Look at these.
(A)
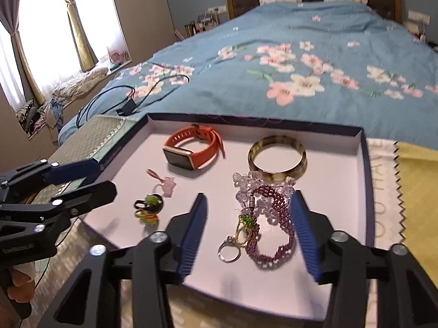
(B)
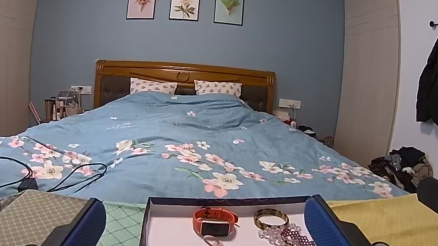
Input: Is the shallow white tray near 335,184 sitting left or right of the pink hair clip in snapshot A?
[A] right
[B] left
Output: A
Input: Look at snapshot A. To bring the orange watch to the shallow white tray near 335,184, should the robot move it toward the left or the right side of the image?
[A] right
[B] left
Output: A
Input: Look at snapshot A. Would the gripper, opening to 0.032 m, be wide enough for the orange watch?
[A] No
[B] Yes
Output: A
